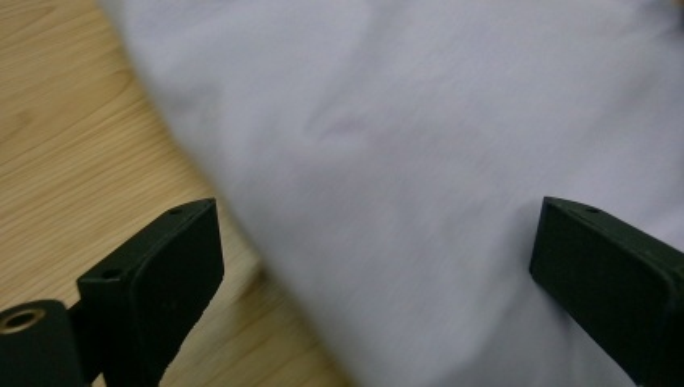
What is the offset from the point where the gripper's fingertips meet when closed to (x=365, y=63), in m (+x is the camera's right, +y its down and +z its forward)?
(-0.002, -0.050, 0.000)

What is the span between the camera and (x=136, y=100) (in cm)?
14.1

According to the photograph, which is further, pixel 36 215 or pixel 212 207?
pixel 36 215

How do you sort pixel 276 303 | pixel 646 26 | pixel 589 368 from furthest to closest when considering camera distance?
pixel 646 26
pixel 276 303
pixel 589 368

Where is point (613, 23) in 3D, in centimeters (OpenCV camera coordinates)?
(10.2, -6.4, 13.0)

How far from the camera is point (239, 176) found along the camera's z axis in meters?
0.099

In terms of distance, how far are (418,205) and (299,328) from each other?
0.049 metres

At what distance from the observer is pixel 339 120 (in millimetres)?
103

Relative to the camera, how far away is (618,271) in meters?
0.066

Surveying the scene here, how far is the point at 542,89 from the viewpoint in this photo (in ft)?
0.391

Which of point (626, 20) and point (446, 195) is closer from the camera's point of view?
point (446, 195)

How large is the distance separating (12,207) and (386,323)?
13.4cm

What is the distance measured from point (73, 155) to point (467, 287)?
144 millimetres

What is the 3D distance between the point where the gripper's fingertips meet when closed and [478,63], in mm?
67

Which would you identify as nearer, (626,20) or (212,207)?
(212,207)

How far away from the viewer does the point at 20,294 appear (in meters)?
0.108

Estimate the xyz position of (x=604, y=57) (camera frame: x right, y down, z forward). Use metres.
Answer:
(0.096, -0.050, 0.127)

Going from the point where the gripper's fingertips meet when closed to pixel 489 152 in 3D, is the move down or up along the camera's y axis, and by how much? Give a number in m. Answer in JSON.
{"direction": "up", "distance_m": 0.020}

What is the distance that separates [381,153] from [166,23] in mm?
84

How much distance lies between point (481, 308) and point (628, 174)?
6.3 centimetres

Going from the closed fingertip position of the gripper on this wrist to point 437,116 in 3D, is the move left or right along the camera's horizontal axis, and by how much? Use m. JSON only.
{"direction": "right", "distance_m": 0.020}

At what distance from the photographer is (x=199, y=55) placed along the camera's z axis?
0.111 meters

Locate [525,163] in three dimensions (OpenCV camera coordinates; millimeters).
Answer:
(54, -9, 104)

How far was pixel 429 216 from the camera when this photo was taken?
96mm

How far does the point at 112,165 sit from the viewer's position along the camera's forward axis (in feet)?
0.420

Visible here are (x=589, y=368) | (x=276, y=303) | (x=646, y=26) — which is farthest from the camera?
(x=646, y=26)

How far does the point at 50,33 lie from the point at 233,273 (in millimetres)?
149
